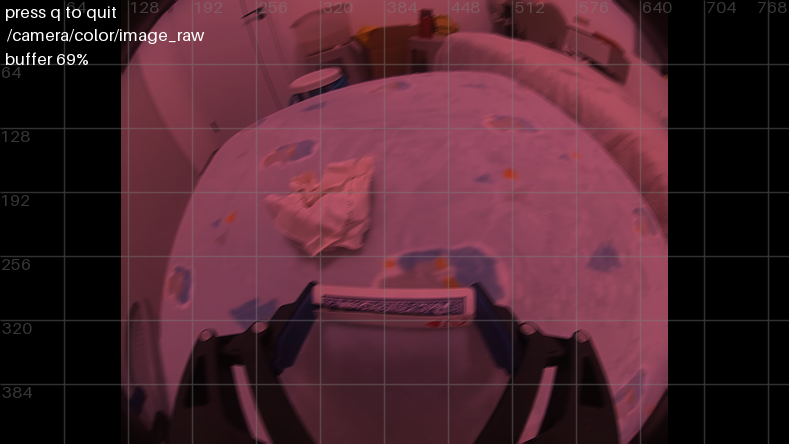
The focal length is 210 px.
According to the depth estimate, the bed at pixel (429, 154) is 0.197 m from the camera.
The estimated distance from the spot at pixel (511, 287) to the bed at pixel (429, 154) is 0.143 m.
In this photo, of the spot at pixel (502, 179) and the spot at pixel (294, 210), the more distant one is the spot at pixel (502, 179).
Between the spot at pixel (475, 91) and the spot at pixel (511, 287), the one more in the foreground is the spot at pixel (511, 287).
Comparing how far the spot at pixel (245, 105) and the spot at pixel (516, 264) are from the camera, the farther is the spot at pixel (245, 105).
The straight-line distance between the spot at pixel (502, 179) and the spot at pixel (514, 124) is 0.124 m.
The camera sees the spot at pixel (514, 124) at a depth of 0.222 m.
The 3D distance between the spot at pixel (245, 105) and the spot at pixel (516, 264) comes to 1.913 m.
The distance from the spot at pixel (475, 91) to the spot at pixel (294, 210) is 0.346 m.
